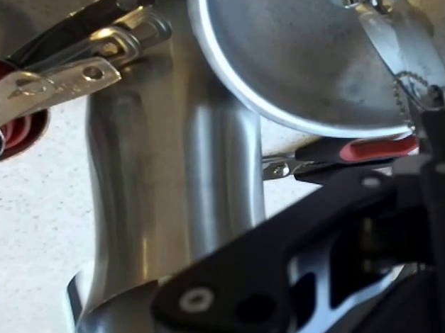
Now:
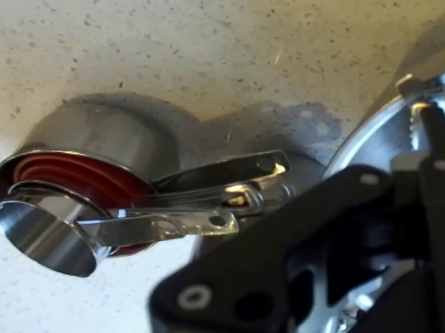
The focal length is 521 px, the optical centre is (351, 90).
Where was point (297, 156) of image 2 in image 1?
[171, 0]
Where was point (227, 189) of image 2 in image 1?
[93, 37]
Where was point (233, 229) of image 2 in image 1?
[115, 80]
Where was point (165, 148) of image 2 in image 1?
[15, 26]
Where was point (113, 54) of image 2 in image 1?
out of view
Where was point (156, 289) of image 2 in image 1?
on the gripper
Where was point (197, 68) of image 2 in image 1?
out of view
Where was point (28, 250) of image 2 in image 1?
out of view
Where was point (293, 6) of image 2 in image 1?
out of view
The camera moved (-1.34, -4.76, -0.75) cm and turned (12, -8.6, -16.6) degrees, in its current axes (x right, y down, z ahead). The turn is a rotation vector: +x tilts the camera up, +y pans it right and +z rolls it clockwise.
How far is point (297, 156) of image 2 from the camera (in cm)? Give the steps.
Same point in image 1: (171, 0)
Lens distortion: small
Without the rotation = (171, 0) rotated by (-12, 8.6, 16.6) degrees = (273, 76)
Disparity in y = 76 − 156 = -80 px
Pixels from centre = 76 − 90 = -14 px
Depth = (focal length × move down − pixels from centre × move ahead) / disparity = (521 × (-4.76) − (-14) × (-0.75)) / (-80) = (-2479.96 − 10.5) / (-80) = -2490.46 / (-80) = 31.1 cm
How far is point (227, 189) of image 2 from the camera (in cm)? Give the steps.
Same point in image 1: (93, 37)
Lens distortion: small
Without the rotation = (93, 37) rotated by (-12, 8.6, 16.6) degrees = (194, 89)
Disparity in y = 89 − 189 = -100 px
Pixels from centre = 89 − 90 = -1 px
Depth = (focal length × move down − pixels from centre × move ahead) / disparity = (521 × (-4.76) − (-1) × (-0.75)) / (-100) = (-2479.96 − 0.75) / (-100) = -2480.71 / (-100) = 24.8 cm
